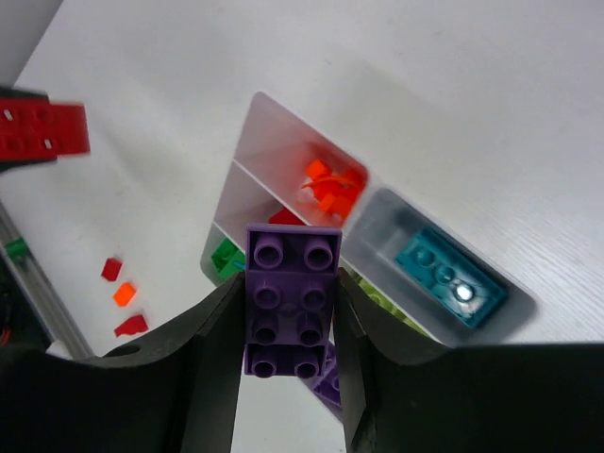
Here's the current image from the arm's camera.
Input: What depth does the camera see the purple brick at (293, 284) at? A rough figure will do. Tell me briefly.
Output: Depth: 132 mm.
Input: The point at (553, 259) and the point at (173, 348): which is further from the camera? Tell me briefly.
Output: the point at (553, 259)
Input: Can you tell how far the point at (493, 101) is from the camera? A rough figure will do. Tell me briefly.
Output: Estimated at 295 mm.
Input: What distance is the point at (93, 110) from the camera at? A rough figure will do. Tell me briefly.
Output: About 472 mm from the camera.
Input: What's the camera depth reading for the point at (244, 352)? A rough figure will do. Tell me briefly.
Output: Roughly 139 mm.
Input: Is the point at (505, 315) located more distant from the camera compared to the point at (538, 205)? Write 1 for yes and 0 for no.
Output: 0
